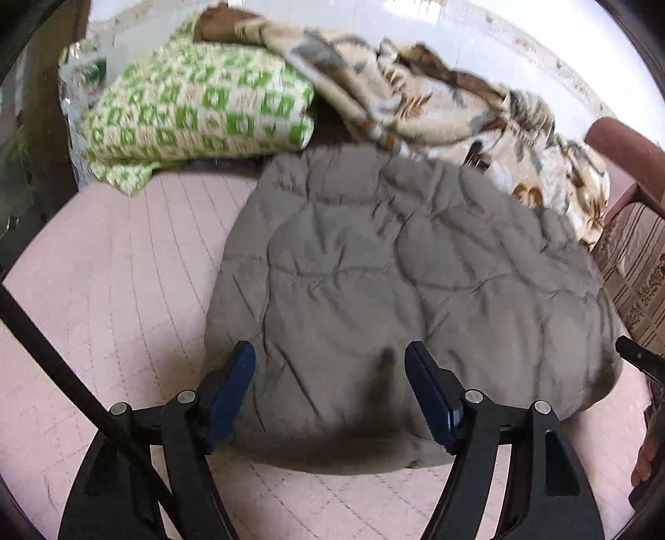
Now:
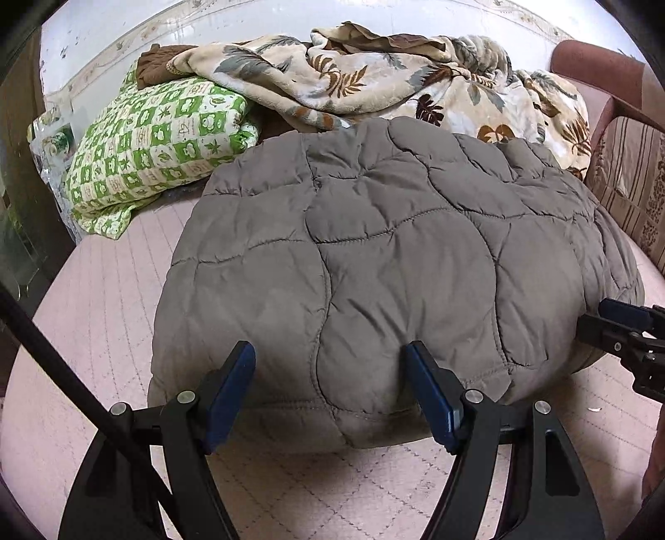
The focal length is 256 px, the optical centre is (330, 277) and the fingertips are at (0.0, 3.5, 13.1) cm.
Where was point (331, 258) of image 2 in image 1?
[428, 303]
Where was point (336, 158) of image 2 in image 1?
[412, 191]
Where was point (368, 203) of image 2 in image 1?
[452, 253]
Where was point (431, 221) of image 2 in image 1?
[507, 286]
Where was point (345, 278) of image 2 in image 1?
[441, 325]
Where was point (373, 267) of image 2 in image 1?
[464, 320]
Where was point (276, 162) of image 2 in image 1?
[353, 175]
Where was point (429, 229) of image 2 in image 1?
[506, 294]
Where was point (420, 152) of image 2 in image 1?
[486, 209]
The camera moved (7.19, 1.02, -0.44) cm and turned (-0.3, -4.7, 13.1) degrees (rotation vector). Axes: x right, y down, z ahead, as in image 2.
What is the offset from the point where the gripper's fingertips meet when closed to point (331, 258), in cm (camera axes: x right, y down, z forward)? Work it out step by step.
Same point in image 1: (428, 303)
Lens distortion: small
Without the rotation = (428, 303) rotated by (0.3, 4.7, -13.1) degrees = (456, 276)
Shift in x = 456 - 331 = 125 px
Pixels from centre = 456 - 330 = 126 px
Depth = (focal length * move right - pixels from centre * move ahead) / shift = (256 * 7.19 - 126 * (-0.44)) / 125 = (1840.64 - (-55.44)) / 125 = 1896.08 / 125 = 15.2 cm
Right of the camera = (x - centre x) * depth / focal length = (331 - 330) * 15.2 / 256 = 0.1 cm
Down from the camera = (y - centre y) * depth / focal length = (258 - 277) * 15.2 / 256 = -1.1 cm
Offset = (right, down, depth) - fingertips = (0.1, -1.1, 15.2) - (0.0, 3.5, 13.1) = (0.1, -4.6, 2.1) cm
Between the fingers? no
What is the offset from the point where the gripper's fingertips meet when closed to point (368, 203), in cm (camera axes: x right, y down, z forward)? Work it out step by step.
Same point in image 1: (452, 253)
Lens distortion: too large to triangulate
Depth by eye ≈ 16.2 cm
Right of the camera ≈ 2.5 cm
Down from the camera ≈ -4.8 cm
Offset = (right, down, depth) - fingertips = (2.5, -4.8, 16.2) - (0.0, 3.5, 13.1) = (2.5, -8.3, 3.1) cm
Between the fingers? no
